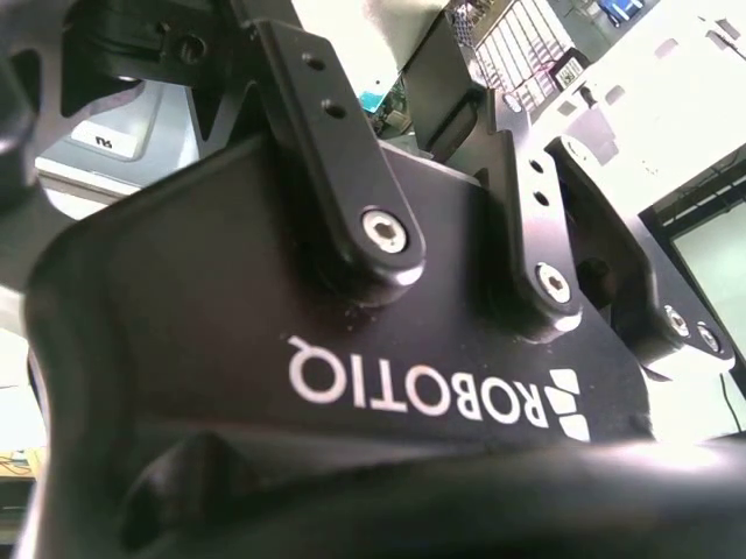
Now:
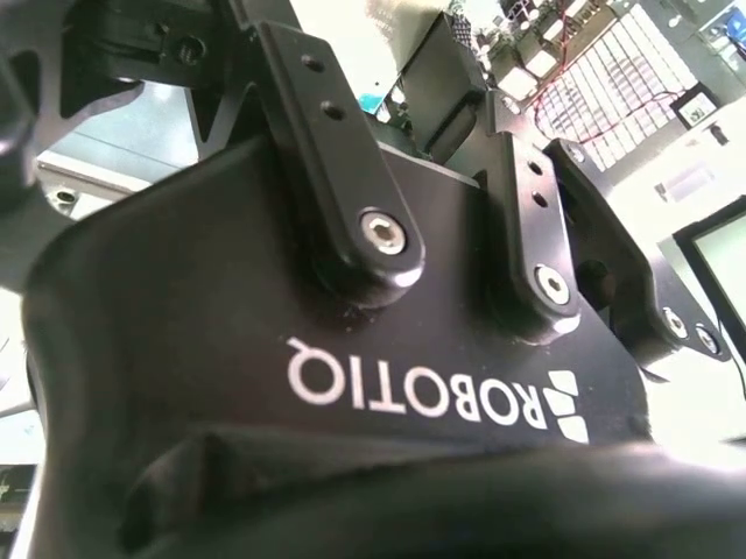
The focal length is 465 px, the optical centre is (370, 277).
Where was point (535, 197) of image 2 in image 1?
on the gripper
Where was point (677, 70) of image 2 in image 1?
[561, 40]
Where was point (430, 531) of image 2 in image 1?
on the gripper
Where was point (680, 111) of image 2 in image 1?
[556, 76]
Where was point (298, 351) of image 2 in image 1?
moved
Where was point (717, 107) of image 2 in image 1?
[584, 69]
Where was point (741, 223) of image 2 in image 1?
[717, 226]
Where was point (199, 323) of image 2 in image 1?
on the gripper
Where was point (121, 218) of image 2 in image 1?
on the gripper
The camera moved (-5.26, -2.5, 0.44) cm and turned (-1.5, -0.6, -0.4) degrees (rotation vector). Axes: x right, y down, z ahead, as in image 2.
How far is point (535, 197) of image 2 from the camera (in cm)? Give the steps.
In image 1: it moves with the camera, so can't triangulate
Depth ≈ 10.7 cm
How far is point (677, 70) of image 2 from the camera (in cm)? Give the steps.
In image 1: (561, 40)
Lens distortion: small
With the camera's turn undone = (561, 40) rotated by (1.5, 0.6, 0.4) degrees = (571, 25)
Disparity in x = 571 - 677 = -106 px
Pixels from centre = 571 - 370 = 201 px
Depth = (focal length · move right - pixels from centre · move ahead) / disparity = (465 · (-5.26) - 201 · 0.44) / (-106) = (-2445.9 - 88.44) / (-106) = -2534.34 / (-106) = 23.9 cm
